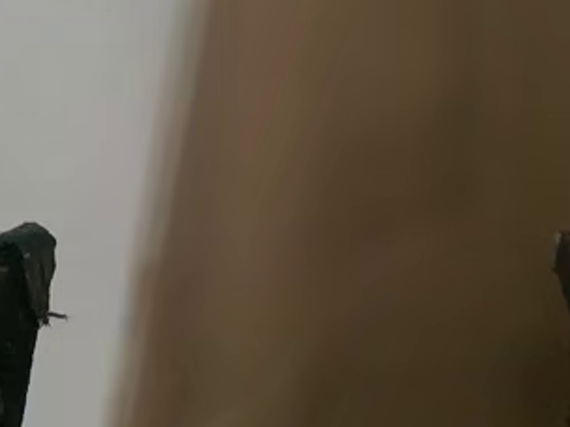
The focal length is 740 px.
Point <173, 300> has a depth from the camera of 0.235 m.
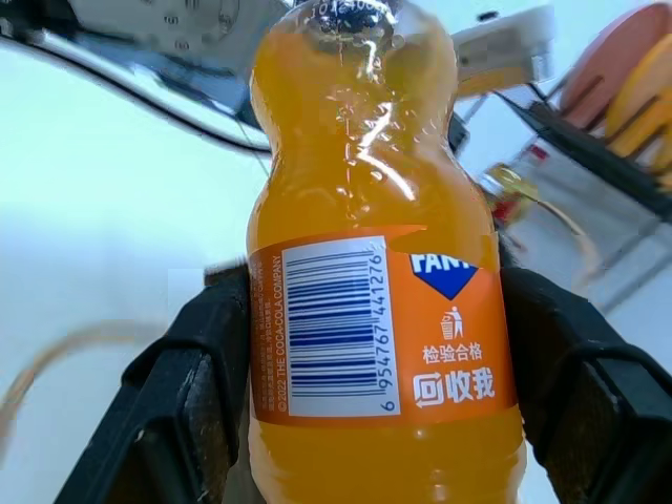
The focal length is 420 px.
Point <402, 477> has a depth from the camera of 0.068 m.
